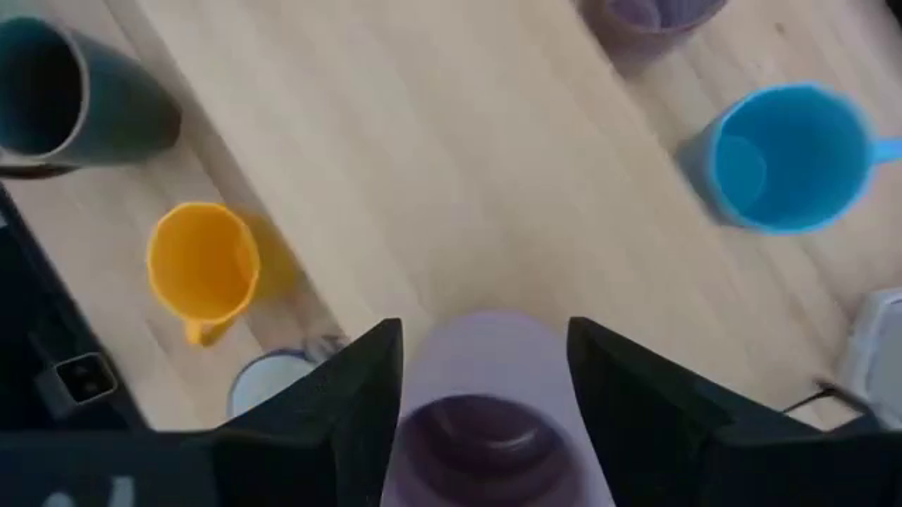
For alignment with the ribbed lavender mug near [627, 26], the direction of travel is right.
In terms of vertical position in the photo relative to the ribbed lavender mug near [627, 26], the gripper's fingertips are further down.
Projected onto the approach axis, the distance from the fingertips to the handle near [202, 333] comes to 21 cm.
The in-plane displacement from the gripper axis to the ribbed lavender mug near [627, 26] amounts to 10 cm to the right and 9 cm up.
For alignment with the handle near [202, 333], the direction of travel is left.
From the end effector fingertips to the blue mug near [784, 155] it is 33 cm.
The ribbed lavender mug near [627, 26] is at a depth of 27 cm.
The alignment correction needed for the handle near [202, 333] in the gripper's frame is 20 cm to the left and 12 cm down.
